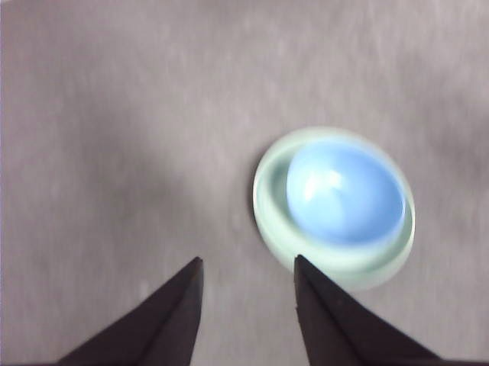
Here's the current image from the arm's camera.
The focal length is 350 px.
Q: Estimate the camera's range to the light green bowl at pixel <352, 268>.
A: Roughly 16.3 in.
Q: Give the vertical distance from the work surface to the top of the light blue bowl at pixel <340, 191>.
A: Roughly 2.1 in.
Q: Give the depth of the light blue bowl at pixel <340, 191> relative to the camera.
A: Roughly 17.7 in.
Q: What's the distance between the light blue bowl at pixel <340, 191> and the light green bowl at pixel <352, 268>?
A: Roughly 3.9 in.
